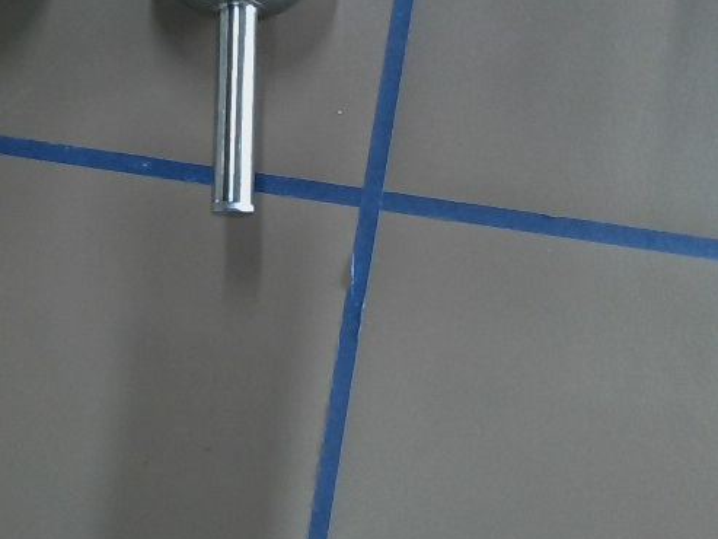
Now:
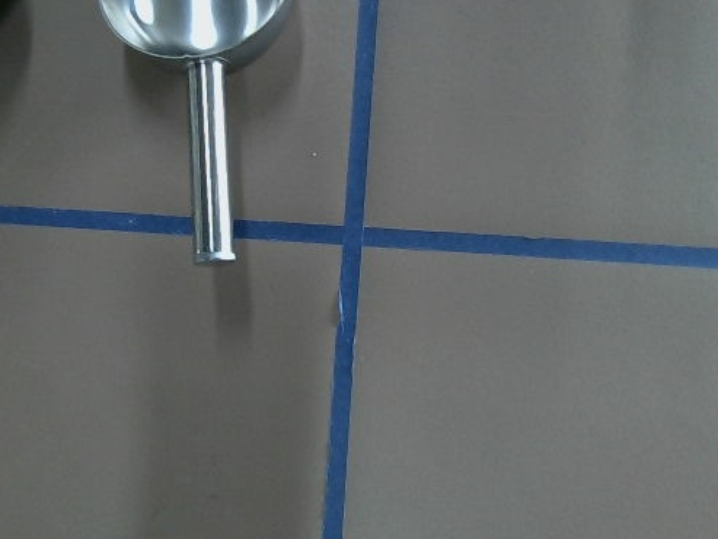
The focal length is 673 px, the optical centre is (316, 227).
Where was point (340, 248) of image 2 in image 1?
[357, 210]
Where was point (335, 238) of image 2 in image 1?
[353, 199]
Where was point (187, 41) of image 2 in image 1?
out of view
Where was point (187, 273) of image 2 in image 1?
[199, 222]
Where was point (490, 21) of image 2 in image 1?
out of view
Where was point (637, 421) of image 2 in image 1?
[639, 408]
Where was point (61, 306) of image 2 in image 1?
[68, 245]
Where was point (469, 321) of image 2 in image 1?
[482, 295]
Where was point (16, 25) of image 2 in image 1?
out of view
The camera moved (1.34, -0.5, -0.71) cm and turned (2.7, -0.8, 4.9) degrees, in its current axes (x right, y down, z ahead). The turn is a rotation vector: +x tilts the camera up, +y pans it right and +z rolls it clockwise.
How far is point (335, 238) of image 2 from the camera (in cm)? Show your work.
Match in image 1: (353, 199)
Lens distortion: small
Without the rotation = (353, 199) rotated by (-2.7, 0.8, -4.9) degrees = (361, 227)
Shift in x = 361 - 335 = 26 px
Pixels from centre = 361 - 316 = 45 px
Depth = (focal length * move right - pixels from centre * move ahead) / shift = (673 * 1.34 - 45 * (-0.71)) / 26 = (901.82 - (-31.95)) / 26 = 933.77 / 26 = 35.9 cm
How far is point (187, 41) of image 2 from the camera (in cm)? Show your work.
Match in image 1: out of view, so can't triangulate
Depth ~ 33.3 cm
